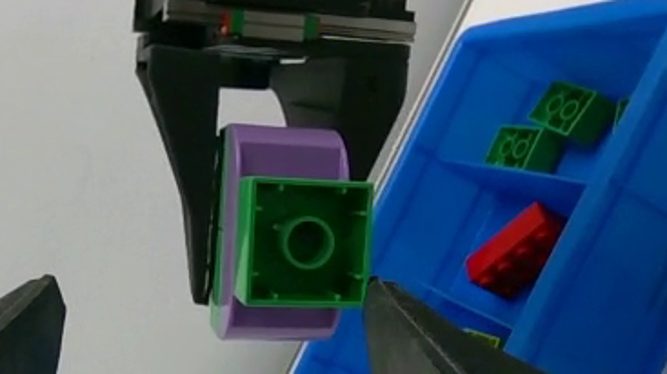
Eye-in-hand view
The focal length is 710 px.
**Question:** On a round trip from its current spot to the green lego seen at column 573, row 111 and back, does the gripper's return leg head left in the camera view?
**Answer:** yes

**Question:** In a per-half count of items, which half's total, left or right, does the blue tray seen at column 655, row 198 not add to?
**Answer:** left

**Question:** Should the camera pan right to bring the blue tray seen at column 655, row 198 to the centre of the shot?
**Answer:** yes

**Question:** With x counting up from the image's left edge, would assigning the green lego seen at column 573, row 111's x to the green brick seen at column 302, row 229 by mistake give an x that is too small or too large?
**Answer:** too large

**Question:** Leaving out the nearer of the green brick seen at column 302, row 229 and the green lego seen at column 573, row 111 to the camera, is the green brick seen at column 302, row 229 the one left?
**Answer:** no

**Question:** If they were matching objects, which would take up more pixels in this wrist-camera shot, the green lego seen at column 573, row 111 or the green brick seen at column 302, row 229?
**Answer:** the green brick

